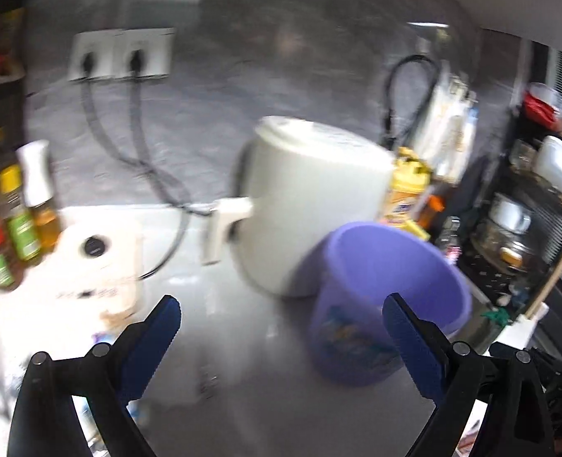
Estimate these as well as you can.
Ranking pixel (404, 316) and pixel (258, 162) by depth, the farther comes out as pixel (258, 162).
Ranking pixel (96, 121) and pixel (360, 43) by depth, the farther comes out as pixel (360, 43).
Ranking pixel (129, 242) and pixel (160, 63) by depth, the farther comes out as pixel (129, 242).
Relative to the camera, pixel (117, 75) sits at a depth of 0.295 m.
